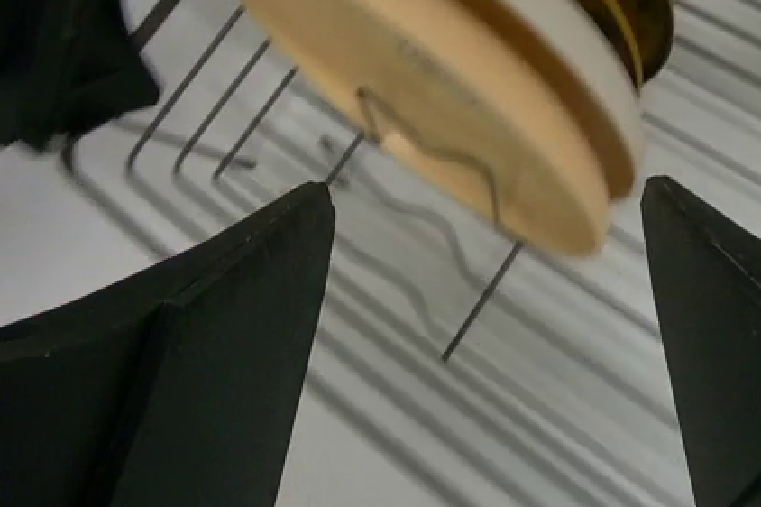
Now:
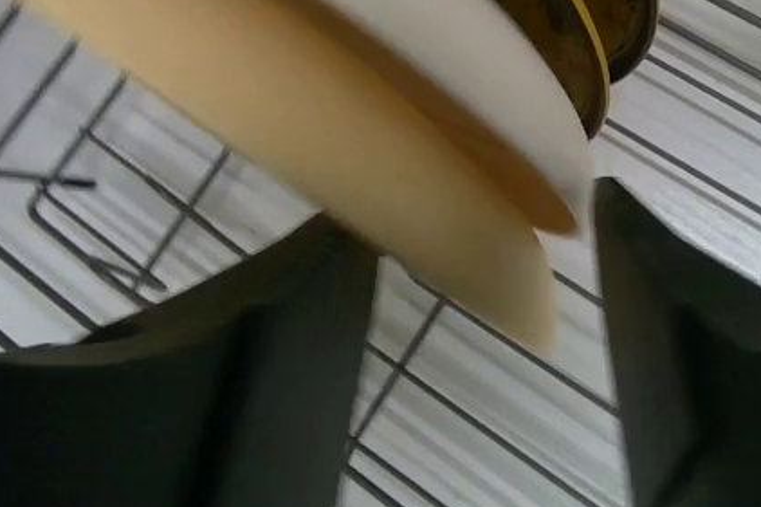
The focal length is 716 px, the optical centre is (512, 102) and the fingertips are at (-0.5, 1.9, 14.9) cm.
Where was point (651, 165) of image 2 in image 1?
[680, 153]
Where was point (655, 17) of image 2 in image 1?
[672, 35]
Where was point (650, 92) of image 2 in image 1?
[675, 99]
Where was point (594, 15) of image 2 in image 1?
[635, 32]
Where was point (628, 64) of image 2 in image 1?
[654, 69]
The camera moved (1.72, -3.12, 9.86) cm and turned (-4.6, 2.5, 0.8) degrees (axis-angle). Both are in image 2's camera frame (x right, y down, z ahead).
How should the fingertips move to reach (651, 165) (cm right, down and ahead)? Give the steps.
In image 1: (680, 153)
Lens distortion: small
With the camera's turn undone = (680, 153) rotated by (4.6, -2.5, -0.8) degrees = (647, 93)
Parallax in y = 93 - 165 = -72 px
Pixels from centre = 93 - 102 = -9 px
Depth = (focal length * move down - pixels from centre * move ahead) / parallax = (716 * (-3.12) - (-9) * 9.86) / (-72) = (-2233.92 - (-88.74)) / (-72) = -2145.18 / (-72) = 29.8 cm
Right of the camera = (x - centre x) * depth / focal length = (651 - 512) * 29.8 / 716 = 5.8 cm
Down from the camera = (y - centre y) * depth / focal length = (165 - 102) * 29.8 / 716 = 2.6 cm
Offset = (right, down, depth) - fingertips = (5.8, 2.6, 29.8) - (-0.5, 1.9, 14.9) = (6.3, 0.7, 14.9) cm
Would closing now pinch that exact spot? no
